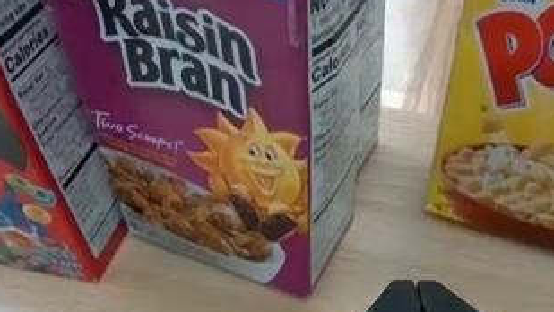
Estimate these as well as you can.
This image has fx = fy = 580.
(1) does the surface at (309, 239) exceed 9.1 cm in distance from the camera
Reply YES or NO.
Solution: YES.
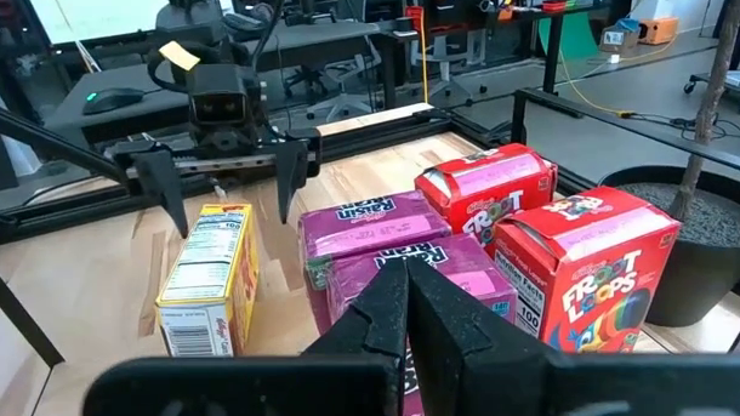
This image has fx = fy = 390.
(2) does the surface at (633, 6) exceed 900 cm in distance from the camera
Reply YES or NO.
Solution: NO.
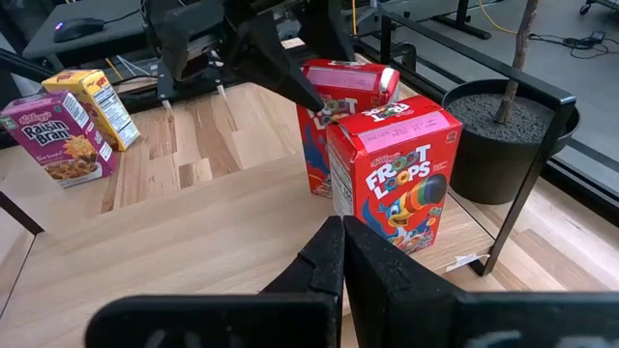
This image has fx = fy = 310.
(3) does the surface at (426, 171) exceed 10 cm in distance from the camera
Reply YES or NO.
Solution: YES.
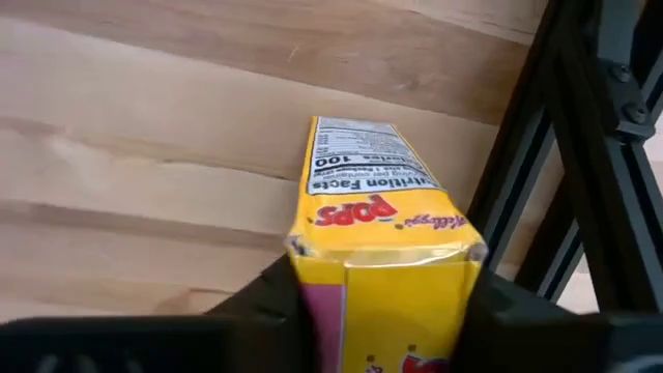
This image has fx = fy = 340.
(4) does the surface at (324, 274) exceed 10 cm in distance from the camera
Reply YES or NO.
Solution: NO.
